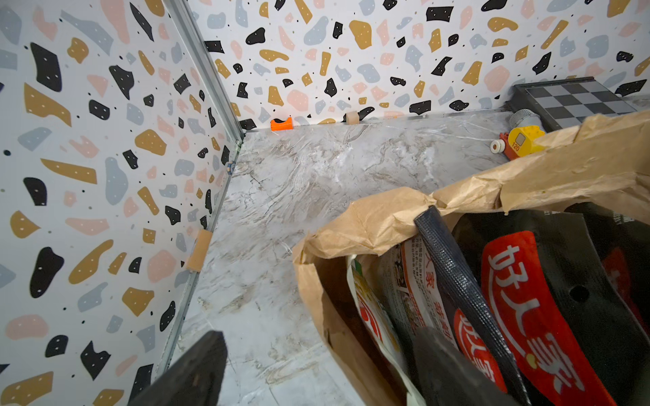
Up or down in the image to point at the bag at 587,166?
Answer:
up
Does the bag at 587,166 lie left or right of the jaws?
Answer:
right
